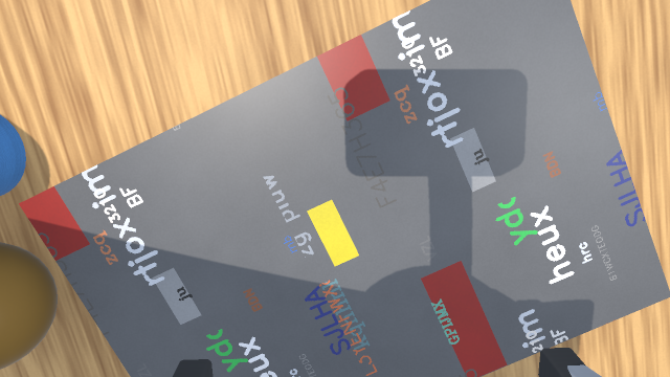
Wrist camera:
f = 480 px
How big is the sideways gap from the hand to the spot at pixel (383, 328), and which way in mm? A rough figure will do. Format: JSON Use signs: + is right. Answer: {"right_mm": 7}
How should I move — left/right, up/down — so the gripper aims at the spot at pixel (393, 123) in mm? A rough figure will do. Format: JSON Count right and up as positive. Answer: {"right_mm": 9, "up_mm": 67}
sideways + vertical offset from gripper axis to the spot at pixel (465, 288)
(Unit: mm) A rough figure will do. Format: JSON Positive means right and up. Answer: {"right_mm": 38, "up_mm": 4}
